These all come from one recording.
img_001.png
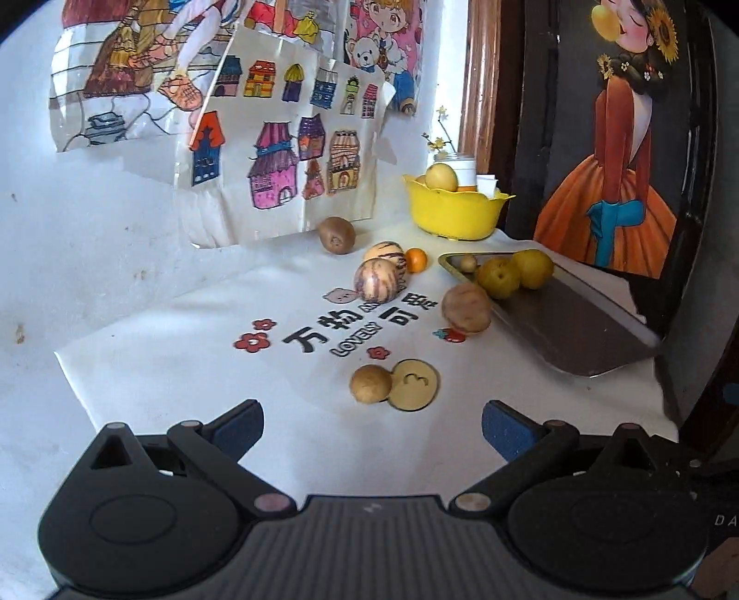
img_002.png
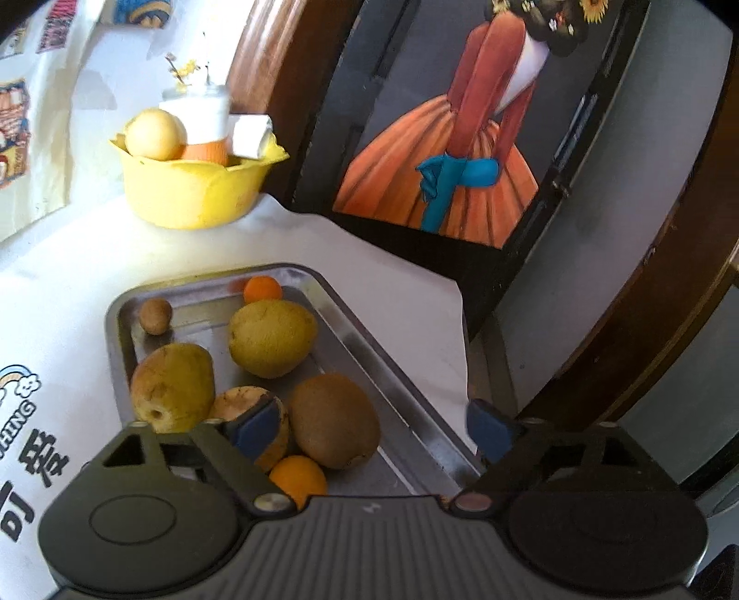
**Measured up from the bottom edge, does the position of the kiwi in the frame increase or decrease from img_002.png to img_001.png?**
increase

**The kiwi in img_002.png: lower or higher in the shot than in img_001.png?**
lower

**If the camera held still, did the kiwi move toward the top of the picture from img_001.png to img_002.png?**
no

